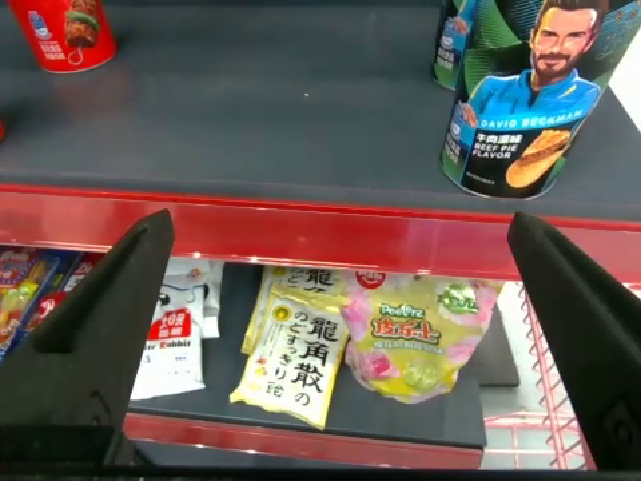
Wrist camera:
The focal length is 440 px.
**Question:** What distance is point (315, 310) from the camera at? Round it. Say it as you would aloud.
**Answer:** Sixty-five centimetres.

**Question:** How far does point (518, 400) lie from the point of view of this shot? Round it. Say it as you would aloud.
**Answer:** One hundred six centimetres.

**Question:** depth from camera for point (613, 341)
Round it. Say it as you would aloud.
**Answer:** Nine centimetres.

